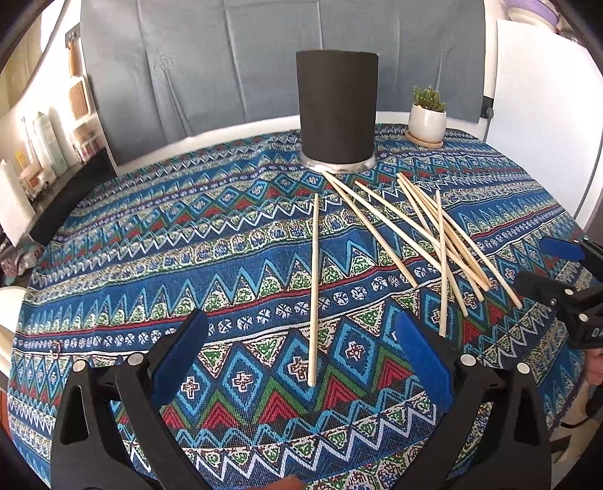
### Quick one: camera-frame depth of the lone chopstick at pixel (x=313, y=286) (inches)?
6.8 in.

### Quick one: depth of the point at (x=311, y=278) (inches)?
7.1 in.

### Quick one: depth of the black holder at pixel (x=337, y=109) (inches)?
9.6 in.

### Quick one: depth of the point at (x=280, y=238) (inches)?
8.3 in.

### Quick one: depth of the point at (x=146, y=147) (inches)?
18.5 in.

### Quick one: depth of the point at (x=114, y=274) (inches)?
7.6 in.

